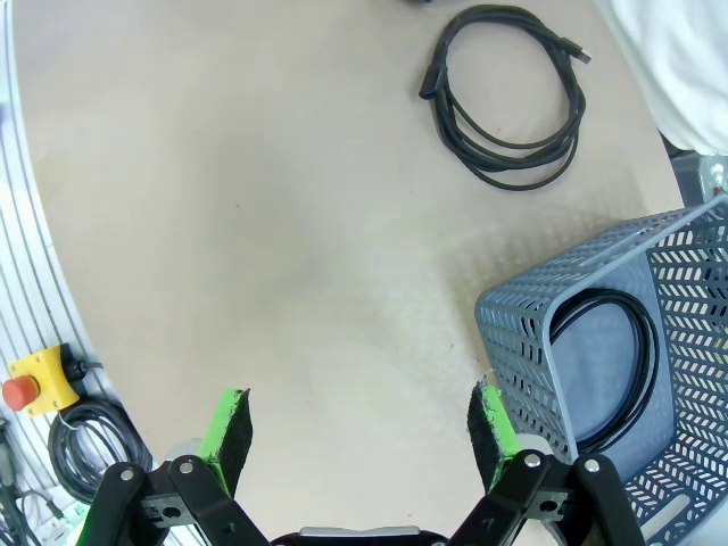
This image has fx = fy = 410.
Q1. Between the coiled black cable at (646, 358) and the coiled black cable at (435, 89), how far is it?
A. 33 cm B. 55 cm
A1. A.

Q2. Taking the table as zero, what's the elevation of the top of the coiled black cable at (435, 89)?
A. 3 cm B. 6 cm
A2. A.

